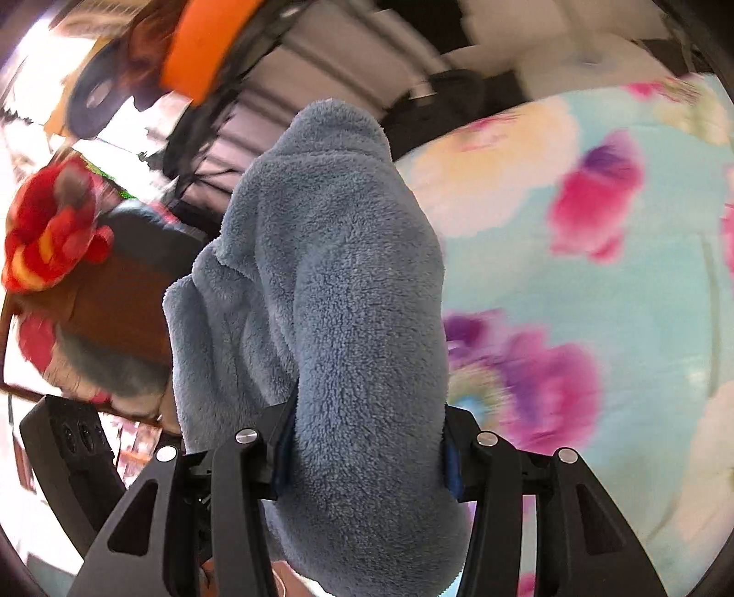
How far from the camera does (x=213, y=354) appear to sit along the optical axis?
0.13m

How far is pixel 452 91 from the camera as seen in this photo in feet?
1.59

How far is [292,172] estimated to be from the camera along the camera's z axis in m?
0.12

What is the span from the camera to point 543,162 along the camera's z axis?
239mm

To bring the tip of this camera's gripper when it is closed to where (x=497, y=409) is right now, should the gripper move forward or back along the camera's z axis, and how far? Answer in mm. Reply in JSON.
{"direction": "forward", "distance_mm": 102}

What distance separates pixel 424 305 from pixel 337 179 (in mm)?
68

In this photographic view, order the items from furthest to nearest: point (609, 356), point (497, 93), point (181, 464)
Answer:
point (497, 93), point (609, 356), point (181, 464)

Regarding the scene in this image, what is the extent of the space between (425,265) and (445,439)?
6.4 centimetres

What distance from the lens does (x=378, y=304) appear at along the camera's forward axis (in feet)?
0.32

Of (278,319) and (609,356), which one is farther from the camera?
(609,356)

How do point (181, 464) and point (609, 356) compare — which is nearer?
point (181, 464)

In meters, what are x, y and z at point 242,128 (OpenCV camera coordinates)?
(-0.458, -0.662, 0.794)

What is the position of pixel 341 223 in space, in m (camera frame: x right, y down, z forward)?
(-0.011, -0.035, 0.111)

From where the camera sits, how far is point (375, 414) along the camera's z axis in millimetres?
85

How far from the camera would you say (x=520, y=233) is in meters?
0.26

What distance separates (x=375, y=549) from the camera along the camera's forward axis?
69 millimetres

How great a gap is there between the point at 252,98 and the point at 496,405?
1019mm

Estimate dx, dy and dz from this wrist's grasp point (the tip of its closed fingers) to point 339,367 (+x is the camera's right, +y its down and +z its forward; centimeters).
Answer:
(-1.1, -1.8, -3.8)

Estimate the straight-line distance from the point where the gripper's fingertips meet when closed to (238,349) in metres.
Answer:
0.07

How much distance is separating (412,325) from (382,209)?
50 mm

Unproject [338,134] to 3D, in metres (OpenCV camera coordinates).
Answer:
(-0.015, -0.089, 0.122)

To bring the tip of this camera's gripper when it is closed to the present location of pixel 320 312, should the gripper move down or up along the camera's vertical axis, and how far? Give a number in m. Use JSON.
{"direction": "up", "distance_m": 0.036}

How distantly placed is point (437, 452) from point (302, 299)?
7.4cm

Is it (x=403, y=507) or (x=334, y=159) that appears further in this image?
(x=334, y=159)

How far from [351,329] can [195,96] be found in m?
0.60

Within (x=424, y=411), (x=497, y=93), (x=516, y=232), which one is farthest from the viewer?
(x=497, y=93)

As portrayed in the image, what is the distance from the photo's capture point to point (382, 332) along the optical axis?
0.307 ft
